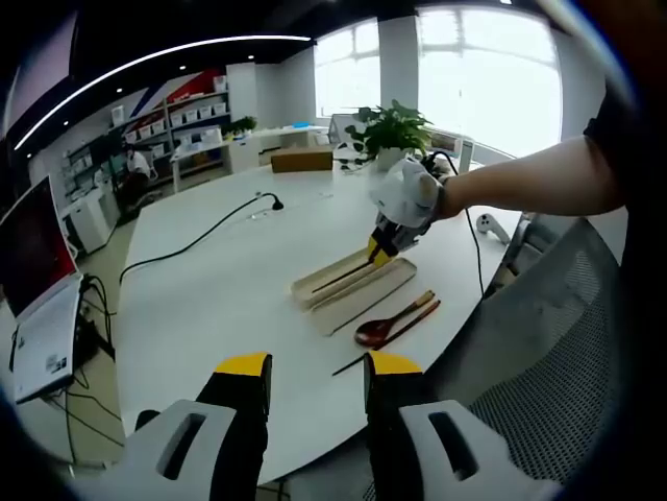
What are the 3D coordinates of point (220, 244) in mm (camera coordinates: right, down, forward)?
(-283, -24, 538)

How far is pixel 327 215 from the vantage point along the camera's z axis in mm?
649

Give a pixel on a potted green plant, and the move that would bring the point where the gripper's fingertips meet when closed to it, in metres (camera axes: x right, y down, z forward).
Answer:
[391,129], offset (0.302, -0.628, 0.759)

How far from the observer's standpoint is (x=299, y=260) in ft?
1.57

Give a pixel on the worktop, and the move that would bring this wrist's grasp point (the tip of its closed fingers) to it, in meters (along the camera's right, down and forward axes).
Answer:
(208, 292), offset (-0.239, 0.029, 0.276)

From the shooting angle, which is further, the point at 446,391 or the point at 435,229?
the point at 435,229

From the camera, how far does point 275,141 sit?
408.2cm

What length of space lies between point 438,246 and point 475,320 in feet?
0.77

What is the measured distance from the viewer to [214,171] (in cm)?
396.2

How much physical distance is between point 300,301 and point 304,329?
0.170ft

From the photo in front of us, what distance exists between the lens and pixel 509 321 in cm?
29.6

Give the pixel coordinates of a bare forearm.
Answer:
(521, 188)

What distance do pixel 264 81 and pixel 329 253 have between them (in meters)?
5.86

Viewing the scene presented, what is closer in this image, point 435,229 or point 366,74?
point 435,229

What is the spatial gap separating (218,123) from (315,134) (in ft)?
9.85

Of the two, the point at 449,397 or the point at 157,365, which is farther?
the point at 157,365

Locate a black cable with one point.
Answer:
(193,241)

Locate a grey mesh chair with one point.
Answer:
(532, 355)

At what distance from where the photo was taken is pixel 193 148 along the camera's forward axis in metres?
2.58

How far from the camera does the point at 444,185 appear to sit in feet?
0.85

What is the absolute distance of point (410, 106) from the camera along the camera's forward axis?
2.26m

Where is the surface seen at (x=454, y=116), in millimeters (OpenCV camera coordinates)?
(1500, -1611, 1894)
